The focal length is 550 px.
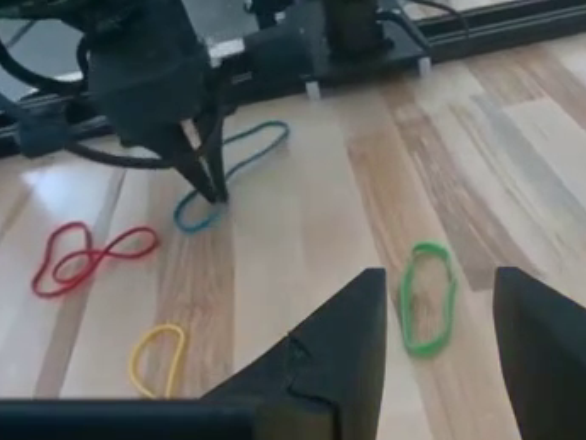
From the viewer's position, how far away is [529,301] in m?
0.08

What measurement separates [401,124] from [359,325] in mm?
384

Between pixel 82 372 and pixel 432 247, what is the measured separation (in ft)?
0.67

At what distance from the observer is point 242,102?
0.53m

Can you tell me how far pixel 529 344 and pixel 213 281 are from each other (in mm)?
281

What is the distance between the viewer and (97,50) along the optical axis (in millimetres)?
318

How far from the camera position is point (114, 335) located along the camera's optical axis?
33.5 centimetres

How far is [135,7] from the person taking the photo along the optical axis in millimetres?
315

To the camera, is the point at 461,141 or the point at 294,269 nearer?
the point at 294,269

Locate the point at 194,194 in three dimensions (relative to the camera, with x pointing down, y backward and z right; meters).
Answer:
(-0.019, -0.429, -0.070)

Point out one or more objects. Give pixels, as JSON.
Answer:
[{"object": "teal band", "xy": [247, 145]}, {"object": "red band", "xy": [90, 259]}, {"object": "green band", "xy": [427, 293]}]

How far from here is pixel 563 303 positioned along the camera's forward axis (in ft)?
0.27

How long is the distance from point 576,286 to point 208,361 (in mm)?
199

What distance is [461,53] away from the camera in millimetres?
514

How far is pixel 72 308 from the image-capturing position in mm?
362

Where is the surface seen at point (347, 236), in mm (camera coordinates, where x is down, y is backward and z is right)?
(11, -352, 36)

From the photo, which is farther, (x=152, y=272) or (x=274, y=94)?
(x=274, y=94)

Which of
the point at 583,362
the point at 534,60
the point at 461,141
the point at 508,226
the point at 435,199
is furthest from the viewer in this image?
the point at 534,60
